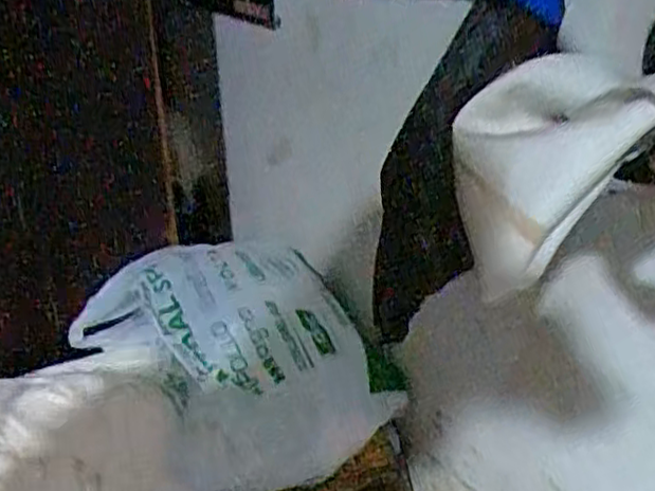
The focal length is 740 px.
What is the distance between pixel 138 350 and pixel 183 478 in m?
0.183

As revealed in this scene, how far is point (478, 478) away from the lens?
797mm

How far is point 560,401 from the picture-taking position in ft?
2.192

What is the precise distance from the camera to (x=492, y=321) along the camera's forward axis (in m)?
0.719

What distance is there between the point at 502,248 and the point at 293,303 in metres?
0.546

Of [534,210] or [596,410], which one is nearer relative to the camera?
[534,210]

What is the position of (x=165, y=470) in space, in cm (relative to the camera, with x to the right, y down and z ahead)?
(-17.3, 24.0, 79.8)

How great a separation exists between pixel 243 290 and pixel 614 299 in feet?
1.410

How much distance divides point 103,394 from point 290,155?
0.463m

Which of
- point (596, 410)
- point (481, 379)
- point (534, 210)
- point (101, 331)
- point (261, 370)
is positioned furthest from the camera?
point (101, 331)

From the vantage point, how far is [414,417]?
0.841 m

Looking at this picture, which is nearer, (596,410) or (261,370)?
(596,410)

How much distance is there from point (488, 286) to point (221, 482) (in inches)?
21.05

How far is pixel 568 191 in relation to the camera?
0.315m

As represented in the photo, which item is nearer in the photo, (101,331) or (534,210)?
(534,210)

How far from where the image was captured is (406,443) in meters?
0.867

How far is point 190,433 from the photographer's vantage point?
81.6cm

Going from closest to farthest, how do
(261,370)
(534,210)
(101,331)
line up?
(534,210) < (261,370) < (101,331)

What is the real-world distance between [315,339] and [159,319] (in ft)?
0.614

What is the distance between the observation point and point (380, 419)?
83.4 centimetres

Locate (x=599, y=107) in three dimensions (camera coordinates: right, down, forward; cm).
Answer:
(11.3, -5.7, 30.6)

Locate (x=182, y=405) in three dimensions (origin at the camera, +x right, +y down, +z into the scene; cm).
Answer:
(-16.4, 18.2, 84.7)

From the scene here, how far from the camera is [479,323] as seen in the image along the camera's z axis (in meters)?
0.734
